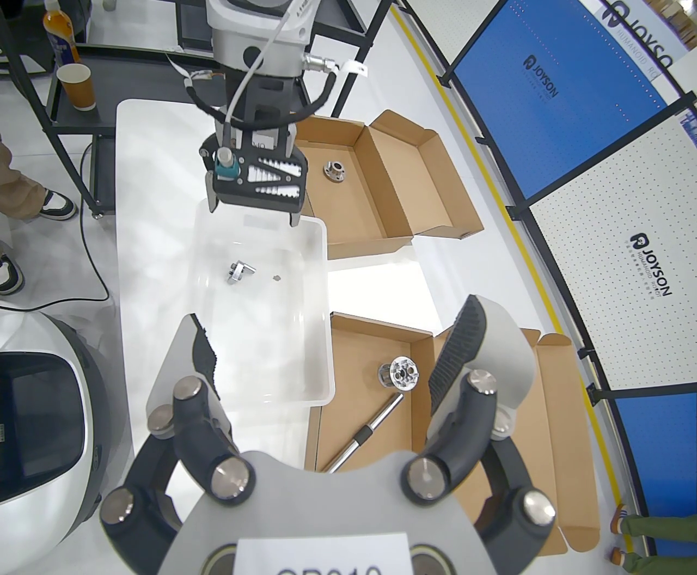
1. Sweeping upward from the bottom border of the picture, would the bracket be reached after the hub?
yes
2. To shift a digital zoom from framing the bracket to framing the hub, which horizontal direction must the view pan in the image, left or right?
right
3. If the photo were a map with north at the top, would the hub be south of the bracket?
yes
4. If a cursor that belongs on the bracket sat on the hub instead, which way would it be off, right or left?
right
